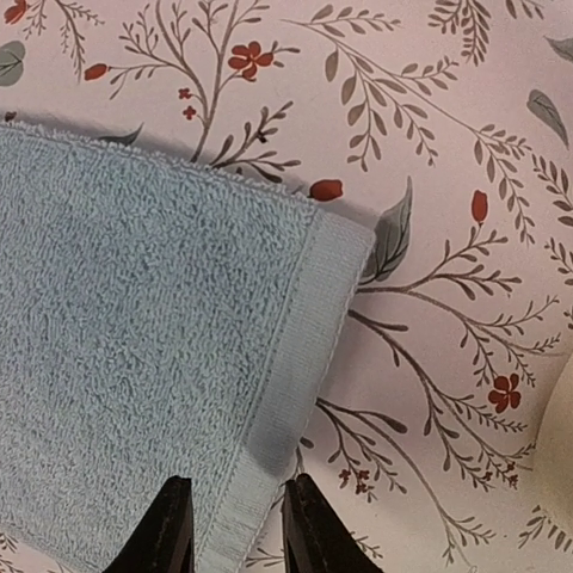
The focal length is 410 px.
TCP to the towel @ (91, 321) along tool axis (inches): 1.7
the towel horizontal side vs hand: left
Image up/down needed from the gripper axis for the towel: up
